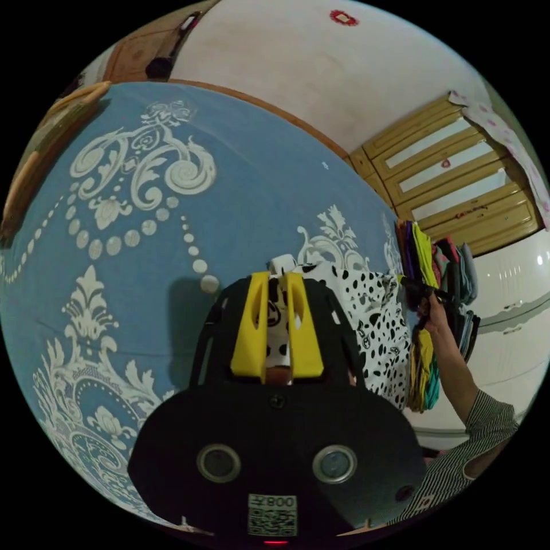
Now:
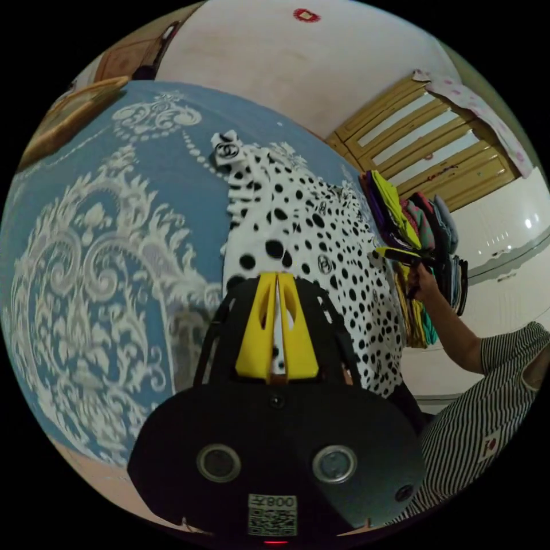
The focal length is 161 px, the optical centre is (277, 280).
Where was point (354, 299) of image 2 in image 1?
hidden
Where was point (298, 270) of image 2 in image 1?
hidden
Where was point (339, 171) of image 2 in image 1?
[381, 230]
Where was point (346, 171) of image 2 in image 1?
[386, 222]
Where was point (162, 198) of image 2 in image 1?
hidden
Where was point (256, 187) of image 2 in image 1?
hidden
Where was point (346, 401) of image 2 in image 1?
on the gripper
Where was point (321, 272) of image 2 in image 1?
hidden
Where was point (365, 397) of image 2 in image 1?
on the gripper
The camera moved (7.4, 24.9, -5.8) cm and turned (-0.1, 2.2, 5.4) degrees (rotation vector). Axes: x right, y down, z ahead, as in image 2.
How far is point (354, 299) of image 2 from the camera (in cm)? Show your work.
In image 1: hidden, so can't triangulate
Depth: about 34.5 cm
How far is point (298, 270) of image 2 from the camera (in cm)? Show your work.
In image 1: hidden, so can't triangulate
Depth: about 27.2 cm
